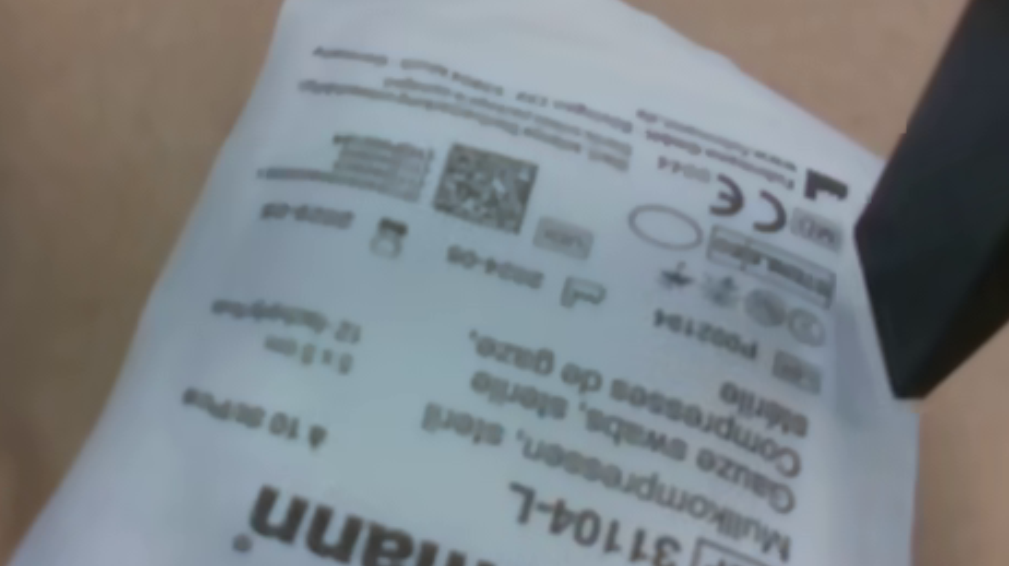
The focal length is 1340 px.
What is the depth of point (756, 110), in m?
0.136
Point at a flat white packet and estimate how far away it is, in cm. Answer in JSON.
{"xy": [501, 490], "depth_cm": 11.0}
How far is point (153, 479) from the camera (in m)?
0.113
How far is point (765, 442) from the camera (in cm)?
11.5
